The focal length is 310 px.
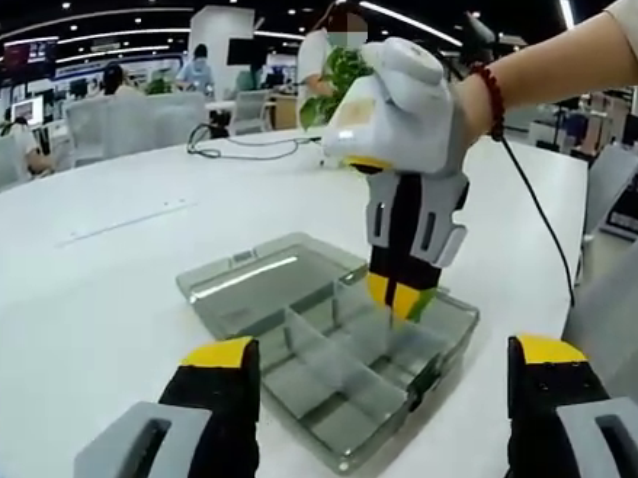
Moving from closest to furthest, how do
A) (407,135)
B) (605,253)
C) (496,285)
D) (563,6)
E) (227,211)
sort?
(407,135) < (496,285) < (227,211) < (605,253) < (563,6)

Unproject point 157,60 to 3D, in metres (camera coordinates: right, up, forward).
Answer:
(-3.363, 3.263, 4.644)

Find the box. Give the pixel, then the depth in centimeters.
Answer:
(346,417), 19.1 centimeters

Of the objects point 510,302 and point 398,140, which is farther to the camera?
point 510,302

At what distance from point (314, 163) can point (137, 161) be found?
576 mm

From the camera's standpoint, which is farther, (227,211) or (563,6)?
(563,6)

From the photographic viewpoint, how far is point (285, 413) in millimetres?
160

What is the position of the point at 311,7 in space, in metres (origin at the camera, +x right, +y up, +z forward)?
(-0.354, 4.212, 4.511)

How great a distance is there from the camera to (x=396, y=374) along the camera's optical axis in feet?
0.736

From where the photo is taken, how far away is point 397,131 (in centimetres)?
14.7

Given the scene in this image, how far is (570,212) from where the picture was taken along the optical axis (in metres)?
0.517

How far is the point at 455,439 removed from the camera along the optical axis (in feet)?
0.539

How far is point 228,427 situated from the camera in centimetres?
6.9

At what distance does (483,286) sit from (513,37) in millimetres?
5695

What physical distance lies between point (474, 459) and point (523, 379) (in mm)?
134

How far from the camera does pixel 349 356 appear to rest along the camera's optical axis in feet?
0.599

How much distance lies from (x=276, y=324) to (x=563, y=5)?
16.944 ft

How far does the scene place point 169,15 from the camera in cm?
416.3
